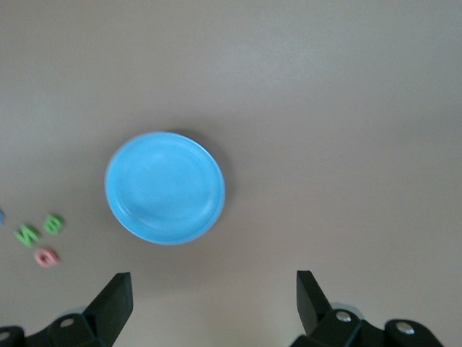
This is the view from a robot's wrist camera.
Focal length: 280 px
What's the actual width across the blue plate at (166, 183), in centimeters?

19.7 centimeters

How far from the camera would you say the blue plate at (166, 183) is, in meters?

0.488 meters

